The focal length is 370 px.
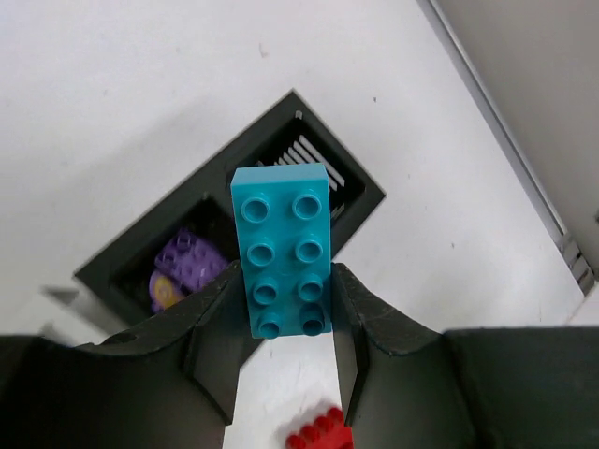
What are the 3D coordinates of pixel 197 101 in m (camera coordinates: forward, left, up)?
(0.372, 0.107, 0.131)

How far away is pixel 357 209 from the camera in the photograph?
270 mm

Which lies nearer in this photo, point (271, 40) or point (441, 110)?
point (271, 40)

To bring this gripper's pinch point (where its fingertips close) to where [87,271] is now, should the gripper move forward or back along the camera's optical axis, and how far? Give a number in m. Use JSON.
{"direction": "forward", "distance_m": 0.048}

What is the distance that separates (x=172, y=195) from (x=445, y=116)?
1.364 feet

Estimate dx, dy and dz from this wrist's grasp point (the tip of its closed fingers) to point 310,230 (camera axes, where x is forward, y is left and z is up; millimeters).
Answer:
(-22, -9, 16)

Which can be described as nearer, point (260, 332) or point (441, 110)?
point (260, 332)

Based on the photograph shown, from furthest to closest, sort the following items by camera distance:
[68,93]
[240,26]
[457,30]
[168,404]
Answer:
[457,30] > [240,26] > [68,93] > [168,404]

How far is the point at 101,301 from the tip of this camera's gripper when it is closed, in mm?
116

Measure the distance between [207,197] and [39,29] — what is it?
259 mm

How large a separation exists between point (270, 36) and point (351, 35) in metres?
0.11

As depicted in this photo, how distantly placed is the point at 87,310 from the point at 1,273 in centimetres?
7.0

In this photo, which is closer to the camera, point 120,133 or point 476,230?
point 120,133

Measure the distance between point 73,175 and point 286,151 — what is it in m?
0.19

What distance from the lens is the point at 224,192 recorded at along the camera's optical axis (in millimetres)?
233

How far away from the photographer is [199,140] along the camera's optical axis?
1.198ft

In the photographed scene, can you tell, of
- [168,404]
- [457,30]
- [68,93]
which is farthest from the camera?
[457,30]

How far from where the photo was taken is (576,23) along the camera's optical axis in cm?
46.3

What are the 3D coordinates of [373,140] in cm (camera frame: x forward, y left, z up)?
(44.7, -8.8, 10.9)

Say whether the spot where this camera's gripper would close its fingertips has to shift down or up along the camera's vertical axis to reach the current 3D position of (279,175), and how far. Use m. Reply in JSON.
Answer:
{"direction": "up", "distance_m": 0.035}

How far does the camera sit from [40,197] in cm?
30.6

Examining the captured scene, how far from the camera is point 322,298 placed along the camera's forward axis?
13.9cm

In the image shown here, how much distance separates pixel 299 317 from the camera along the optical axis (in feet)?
0.47

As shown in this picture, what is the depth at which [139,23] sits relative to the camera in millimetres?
363

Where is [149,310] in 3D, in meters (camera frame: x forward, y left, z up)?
(0.217, 0.091, -0.048)

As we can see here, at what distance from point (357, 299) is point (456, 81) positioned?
52.2 cm

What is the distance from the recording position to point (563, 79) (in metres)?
0.50
